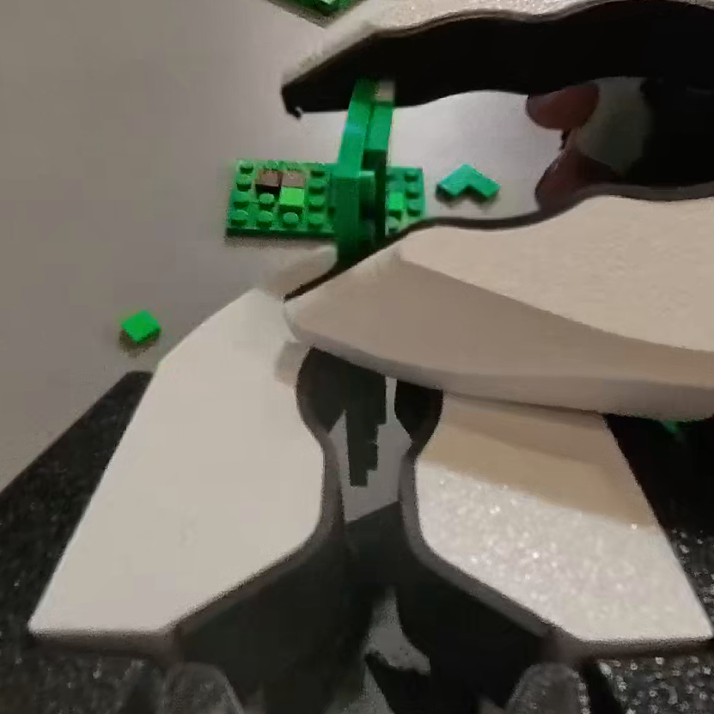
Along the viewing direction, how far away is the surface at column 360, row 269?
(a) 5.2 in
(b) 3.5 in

b

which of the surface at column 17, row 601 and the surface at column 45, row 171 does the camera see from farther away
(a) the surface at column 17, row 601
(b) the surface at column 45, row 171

b

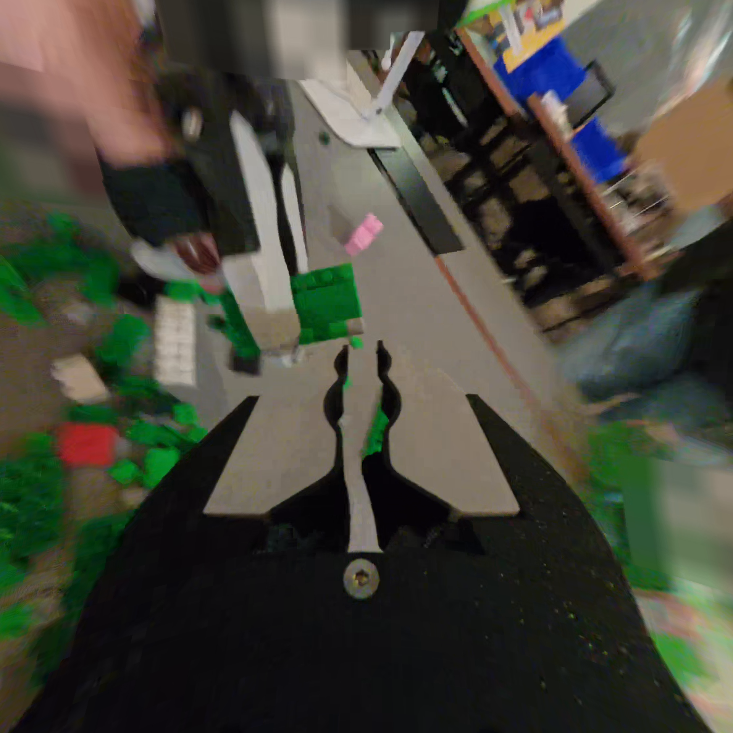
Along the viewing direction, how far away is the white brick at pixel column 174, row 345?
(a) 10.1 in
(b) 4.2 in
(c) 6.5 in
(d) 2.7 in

c

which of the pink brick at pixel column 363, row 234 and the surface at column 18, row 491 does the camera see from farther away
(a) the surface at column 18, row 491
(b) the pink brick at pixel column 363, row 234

b

